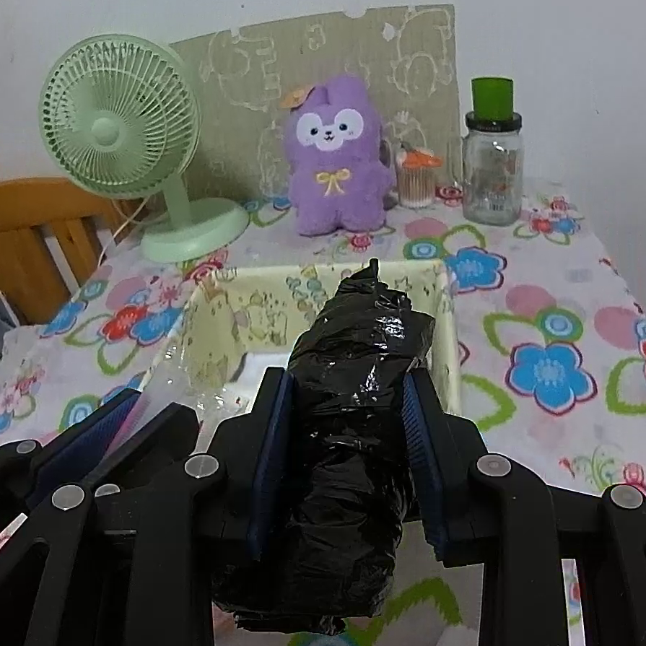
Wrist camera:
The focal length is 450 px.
<question>If you scanned the image starting at its left edge, which would you reach last, the purple plush or the green lid?</question>
<answer>the green lid</answer>
<question>Does nudging the green lid toward the right edge of the picture mean closing in on the green desk fan sideways?</question>
<answer>no</answer>
<question>Judging sizes from this photo as if everything were the same distance away, would you overestimate or underestimate the size of the purple plush relative to the black plastic bag roll?</question>
<answer>underestimate</answer>
<question>If you set aside whichever of the black plastic bag roll and the green lid is farther from the camera, is the green lid what remains?</question>
<answer>no</answer>
<question>To slide the black plastic bag roll toward the green desk fan, which way do I push it, left or right, from the camera's view?</question>
<answer>left</answer>
<question>If this photo were printed on thin paper and viewed from the printed side, on which side would the box at (x=206, y=324) be: right or left?</question>
<answer>left</answer>
